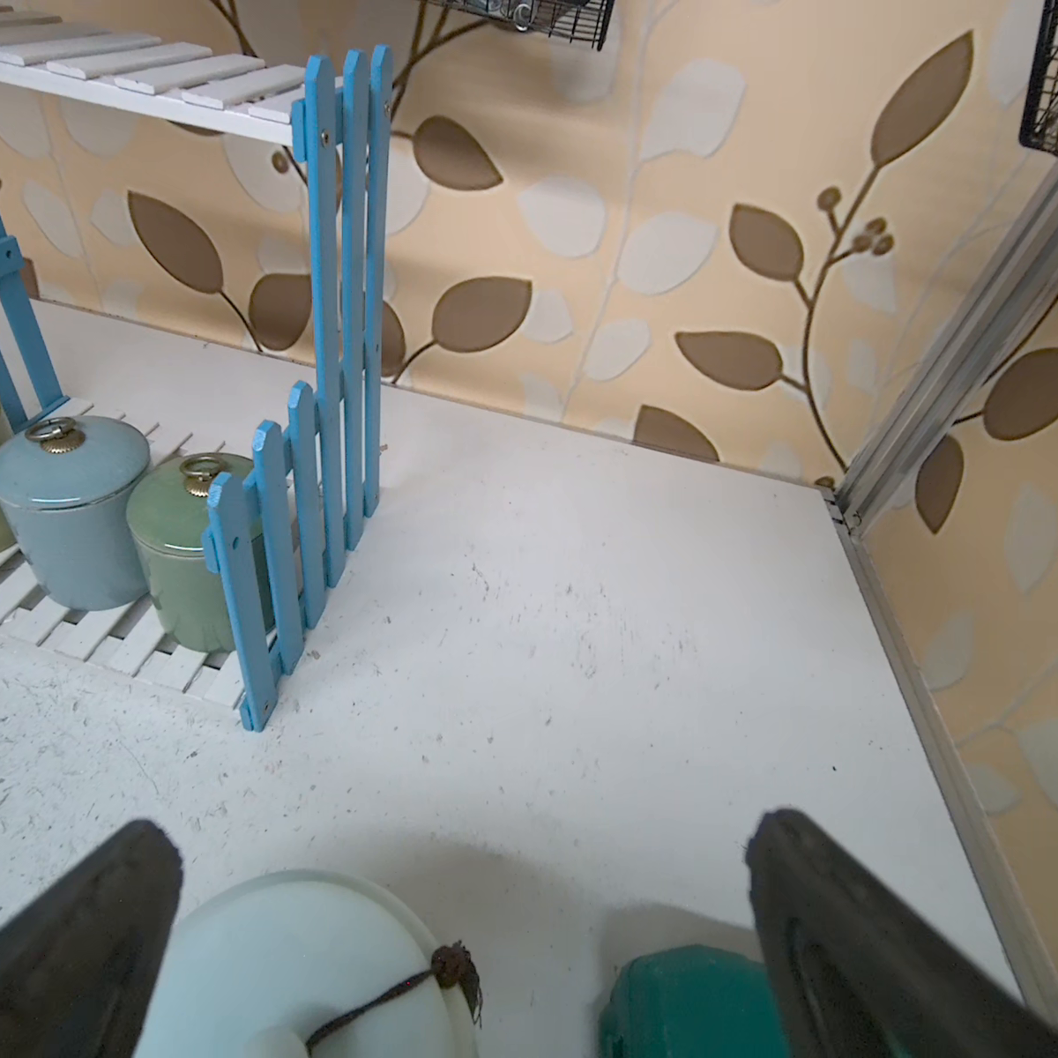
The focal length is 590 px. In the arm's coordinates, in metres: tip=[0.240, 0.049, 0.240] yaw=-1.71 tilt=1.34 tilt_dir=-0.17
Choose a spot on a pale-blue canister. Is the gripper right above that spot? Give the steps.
Pale-blue canister: pixel (300, 962)
Going straight down, the gripper lands at: (408, 1045)
Offset right in the picture ~ -0.034 m
Offset up in the picture ~ 0.017 m
Picture right, in the arm's axes = (cos(yaw), sin(yaw)) = (cos(-1.71), sin(-1.71)) = (-0.139, -0.990)
Picture up, in the arm's axes = (-sin(yaw), cos(yaw)) = (0.990, -0.139)
Move = offset right * picture right + offset up * picture up = -0.034 * (-0.139, -0.990) + 0.017 * (0.990, -0.139) = (0.022, 0.031) m
New position = tip + move = (0.240, 0.049) + (0.022, 0.031) = (0.262, 0.080) m
Length of the move = sqrt(0.022**2 + 0.031**2) = 0.038 m
Lined up (within 0.02 m)? 0.038 >= 0.02, so no
